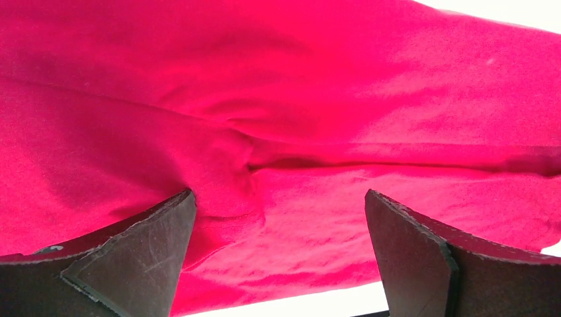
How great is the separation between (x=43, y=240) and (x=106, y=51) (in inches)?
4.23

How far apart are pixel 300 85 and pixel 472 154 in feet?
0.541

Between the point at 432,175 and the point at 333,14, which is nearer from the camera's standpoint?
the point at 333,14

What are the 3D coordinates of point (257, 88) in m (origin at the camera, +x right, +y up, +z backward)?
(-0.012, 0.036, -0.136)

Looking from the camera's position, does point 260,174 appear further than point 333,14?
Yes

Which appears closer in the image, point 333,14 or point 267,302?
point 333,14

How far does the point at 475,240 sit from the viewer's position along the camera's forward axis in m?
0.080

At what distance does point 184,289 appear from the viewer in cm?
19.7

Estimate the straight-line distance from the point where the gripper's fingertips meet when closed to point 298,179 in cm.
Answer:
3.0

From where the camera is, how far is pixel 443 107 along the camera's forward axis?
0.595 ft

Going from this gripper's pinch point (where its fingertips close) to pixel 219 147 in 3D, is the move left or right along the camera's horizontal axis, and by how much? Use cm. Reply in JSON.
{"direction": "left", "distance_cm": 3.1}

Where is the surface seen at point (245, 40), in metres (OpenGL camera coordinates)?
(-0.017, 0.055, -0.127)

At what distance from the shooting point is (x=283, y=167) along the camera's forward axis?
6.79 inches

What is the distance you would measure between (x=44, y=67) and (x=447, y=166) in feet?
0.816

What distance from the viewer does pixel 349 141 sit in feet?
0.561

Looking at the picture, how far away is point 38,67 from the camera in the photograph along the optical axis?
0.359 feet

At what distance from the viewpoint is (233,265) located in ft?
0.664

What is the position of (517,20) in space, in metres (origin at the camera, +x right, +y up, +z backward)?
(0.140, 0.086, -0.167)

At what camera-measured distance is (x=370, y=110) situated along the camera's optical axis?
6.47 inches

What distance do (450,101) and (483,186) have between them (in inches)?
4.39

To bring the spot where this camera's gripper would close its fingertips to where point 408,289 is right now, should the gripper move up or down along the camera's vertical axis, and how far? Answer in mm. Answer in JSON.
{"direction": "down", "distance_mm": 25}

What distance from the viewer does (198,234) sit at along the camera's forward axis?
16.6 centimetres

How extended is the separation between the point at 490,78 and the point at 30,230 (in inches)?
10.92

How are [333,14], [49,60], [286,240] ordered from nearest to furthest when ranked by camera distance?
[49,60], [333,14], [286,240]

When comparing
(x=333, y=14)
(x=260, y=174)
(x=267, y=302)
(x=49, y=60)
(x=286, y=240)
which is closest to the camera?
(x=49, y=60)

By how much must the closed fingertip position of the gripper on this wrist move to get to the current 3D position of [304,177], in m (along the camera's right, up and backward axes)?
(0.015, 0.010, -0.026)

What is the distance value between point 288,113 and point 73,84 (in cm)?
9.6
